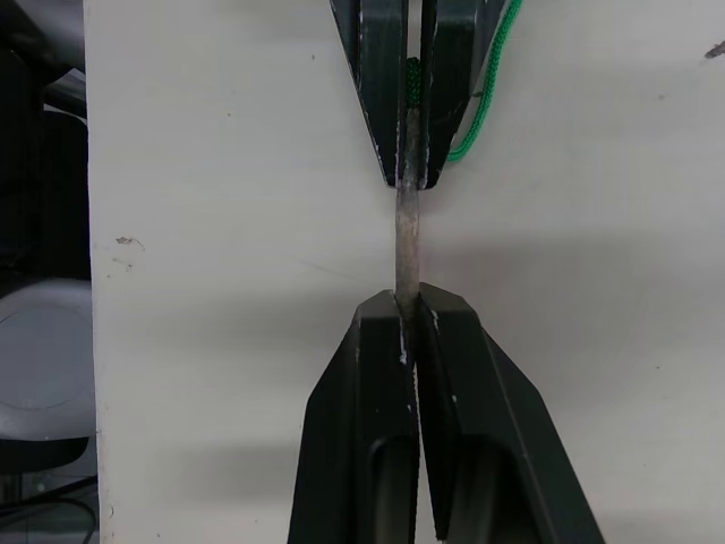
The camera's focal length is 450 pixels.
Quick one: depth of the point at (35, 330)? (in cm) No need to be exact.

Approximately 23 cm

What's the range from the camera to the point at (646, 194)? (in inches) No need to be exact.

Approximately 4 in

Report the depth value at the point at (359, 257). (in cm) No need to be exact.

Approximately 11 cm

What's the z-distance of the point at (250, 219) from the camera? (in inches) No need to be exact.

Approximately 4 in

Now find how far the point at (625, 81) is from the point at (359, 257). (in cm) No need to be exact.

Approximately 8 cm

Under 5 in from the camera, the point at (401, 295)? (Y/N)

Y

